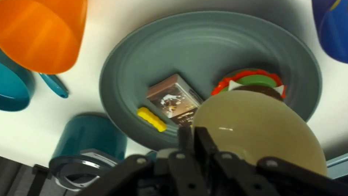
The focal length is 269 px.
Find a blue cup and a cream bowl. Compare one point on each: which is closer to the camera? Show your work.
Blue cup: at (347, 43), depth ~ 21.2 cm
Cream bowl: at (263, 127), depth ~ 18.4 cm
Compare the depths: 18.4 < 21.2
Closer to the camera: cream bowl
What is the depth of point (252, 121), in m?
0.186
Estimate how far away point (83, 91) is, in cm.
39.5
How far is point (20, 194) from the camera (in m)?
0.987
